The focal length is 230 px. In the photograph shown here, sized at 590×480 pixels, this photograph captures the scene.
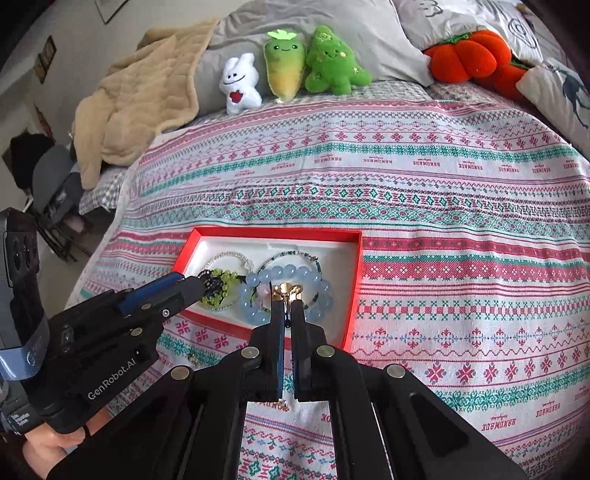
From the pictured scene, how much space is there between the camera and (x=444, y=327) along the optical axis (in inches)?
6.12

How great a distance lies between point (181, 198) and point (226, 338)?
0.257 m

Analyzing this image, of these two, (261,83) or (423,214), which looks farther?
(261,83)

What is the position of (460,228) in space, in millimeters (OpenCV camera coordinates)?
(185, -22, 193)

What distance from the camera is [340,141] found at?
0.312 meters

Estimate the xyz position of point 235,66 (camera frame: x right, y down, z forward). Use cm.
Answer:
(-15.4, -52.5, 48.1)

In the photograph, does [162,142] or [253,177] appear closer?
[253,177]

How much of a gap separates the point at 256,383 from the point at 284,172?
0.307 meters

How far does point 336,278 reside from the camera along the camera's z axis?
0.179 m

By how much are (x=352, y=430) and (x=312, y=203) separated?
9.50 inches

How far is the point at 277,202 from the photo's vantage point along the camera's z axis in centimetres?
28.3

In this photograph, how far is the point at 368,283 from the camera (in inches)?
8.28

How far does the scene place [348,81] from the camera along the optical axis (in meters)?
0.437

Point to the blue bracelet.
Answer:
[258,277]

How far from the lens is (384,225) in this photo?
0.739ft

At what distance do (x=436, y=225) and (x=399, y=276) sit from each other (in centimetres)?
7.3

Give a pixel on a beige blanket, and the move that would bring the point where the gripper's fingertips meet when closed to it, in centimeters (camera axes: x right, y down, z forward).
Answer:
(140,92), offset (-61.9, -68.9, 49.3)

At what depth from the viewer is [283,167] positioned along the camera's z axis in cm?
33.9

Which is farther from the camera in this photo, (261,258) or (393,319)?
(261,258)
